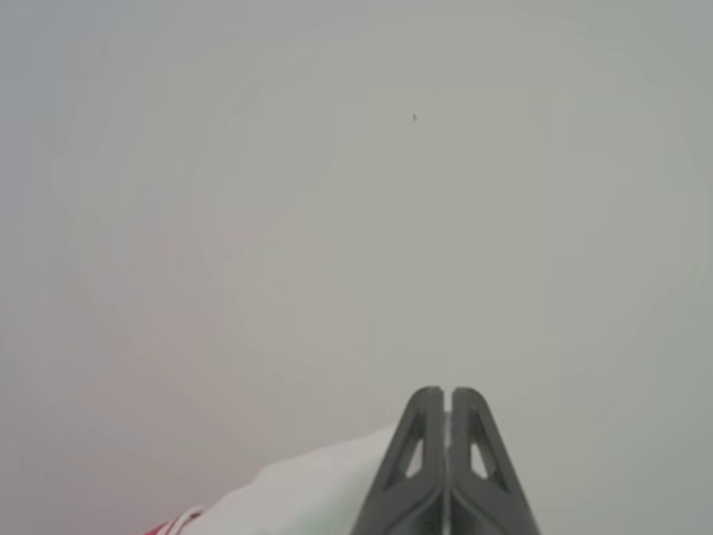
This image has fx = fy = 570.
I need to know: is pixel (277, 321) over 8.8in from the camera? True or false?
True
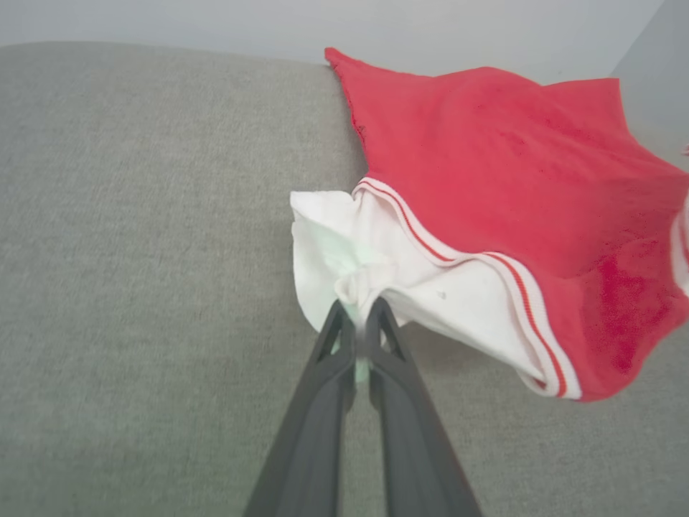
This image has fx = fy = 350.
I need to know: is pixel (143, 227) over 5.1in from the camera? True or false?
True
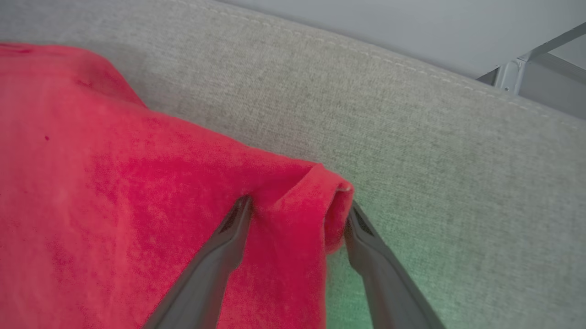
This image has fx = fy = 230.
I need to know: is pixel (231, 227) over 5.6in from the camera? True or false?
False
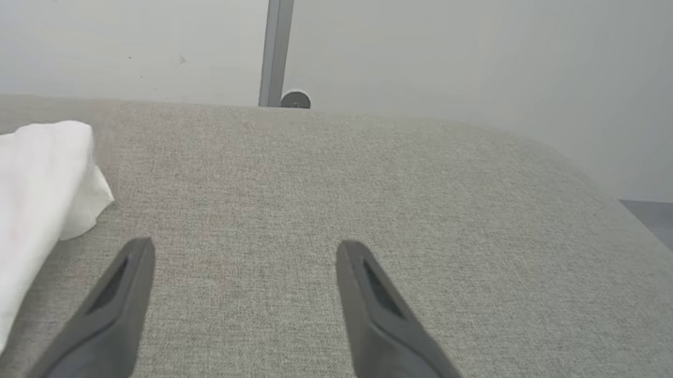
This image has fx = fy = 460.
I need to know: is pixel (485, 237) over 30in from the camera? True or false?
False
